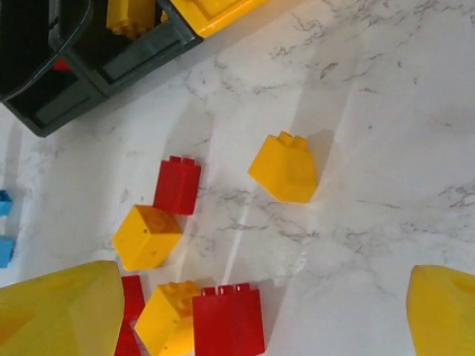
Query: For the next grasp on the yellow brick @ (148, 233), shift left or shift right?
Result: left
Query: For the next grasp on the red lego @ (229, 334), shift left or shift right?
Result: left
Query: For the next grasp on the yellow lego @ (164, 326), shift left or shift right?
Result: left
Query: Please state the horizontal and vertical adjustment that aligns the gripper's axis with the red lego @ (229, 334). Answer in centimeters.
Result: 2.1 left and 15.5 down
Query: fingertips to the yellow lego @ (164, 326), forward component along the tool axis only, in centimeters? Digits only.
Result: 13.8
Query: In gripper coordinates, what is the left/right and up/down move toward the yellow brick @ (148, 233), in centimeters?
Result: 8.6 left and 14.0 down
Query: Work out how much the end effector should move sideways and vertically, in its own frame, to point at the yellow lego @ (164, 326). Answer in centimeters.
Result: 6.8 left and 17.9 down
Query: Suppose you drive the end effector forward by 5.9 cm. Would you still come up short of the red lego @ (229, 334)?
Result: Yes.
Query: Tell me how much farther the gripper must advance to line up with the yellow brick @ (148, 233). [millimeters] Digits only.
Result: 187
